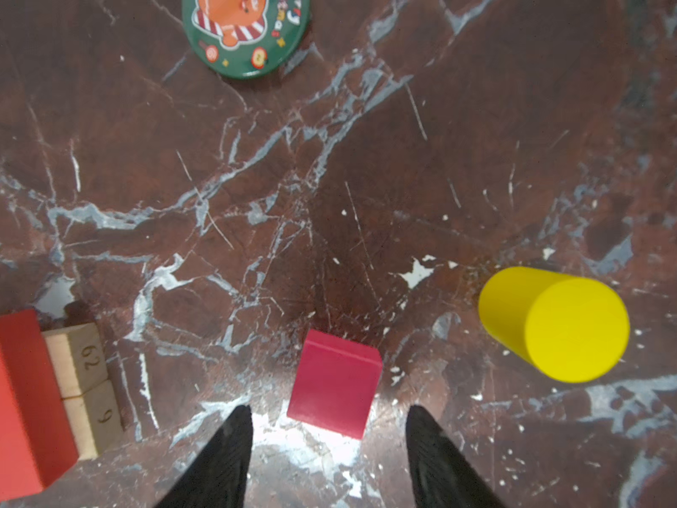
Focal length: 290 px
Suppose the magenta cube at (334, 382) was accidentally set down in the yellow cylinder at (559, 325)'s spot. To return it, should it go right or left in this view?
[A] right
[B] left
B

After rotating the photo 90 degrees clockwise, is the yellow cylinder at (559, 325) lower or higher than the magenta cube at (334, 382)?
[A] higher
[B] lower
B

